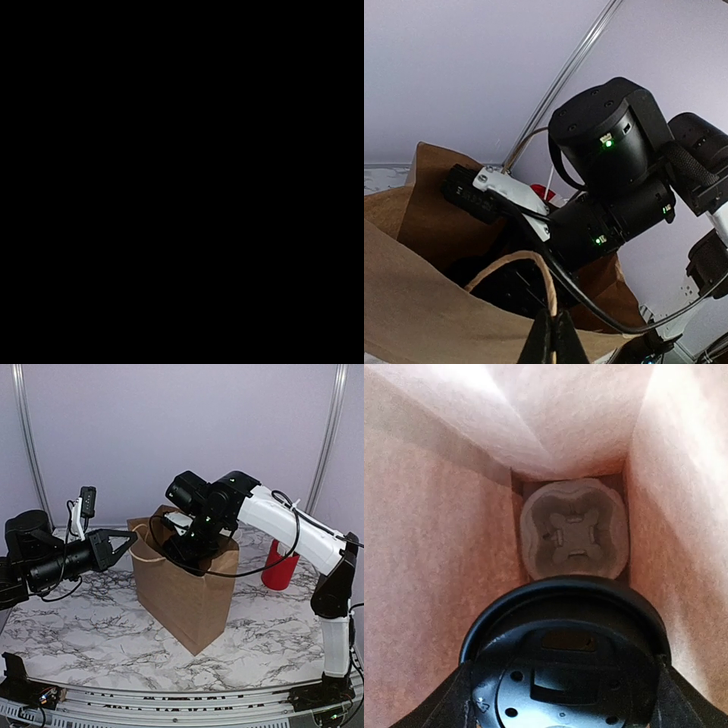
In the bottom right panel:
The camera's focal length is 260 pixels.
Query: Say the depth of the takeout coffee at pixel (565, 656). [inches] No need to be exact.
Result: 3 inches.
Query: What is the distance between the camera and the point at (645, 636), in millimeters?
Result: 83 millimeters, roughly.
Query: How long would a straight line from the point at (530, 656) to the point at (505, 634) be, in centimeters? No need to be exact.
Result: roughly 1 centimeter
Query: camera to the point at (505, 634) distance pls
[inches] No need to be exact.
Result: That's 3 inches.
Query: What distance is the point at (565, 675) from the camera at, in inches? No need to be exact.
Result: Maybe 3 inches.
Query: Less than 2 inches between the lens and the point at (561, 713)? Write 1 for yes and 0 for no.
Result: 0
